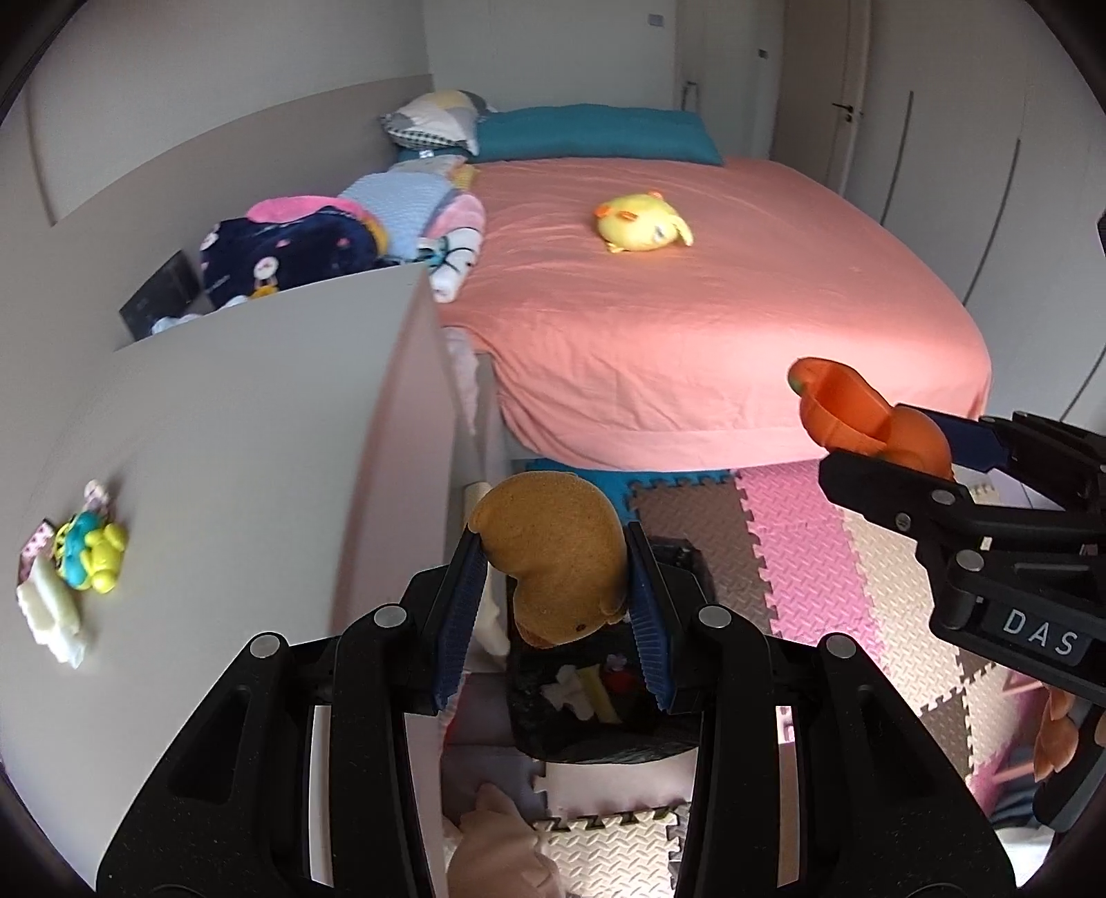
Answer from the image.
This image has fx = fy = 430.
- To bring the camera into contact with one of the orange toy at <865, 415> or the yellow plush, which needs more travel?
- the yellow plush
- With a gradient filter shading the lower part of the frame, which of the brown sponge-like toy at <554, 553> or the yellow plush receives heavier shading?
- the brown sponge-like toy
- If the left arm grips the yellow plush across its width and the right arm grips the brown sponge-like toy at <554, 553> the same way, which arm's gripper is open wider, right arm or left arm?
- left arm
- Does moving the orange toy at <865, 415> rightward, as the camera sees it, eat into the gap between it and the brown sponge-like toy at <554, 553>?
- no
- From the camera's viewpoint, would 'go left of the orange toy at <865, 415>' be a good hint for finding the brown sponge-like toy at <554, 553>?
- yes
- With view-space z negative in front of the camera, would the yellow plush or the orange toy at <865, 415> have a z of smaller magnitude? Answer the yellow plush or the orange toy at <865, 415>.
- the orange toy
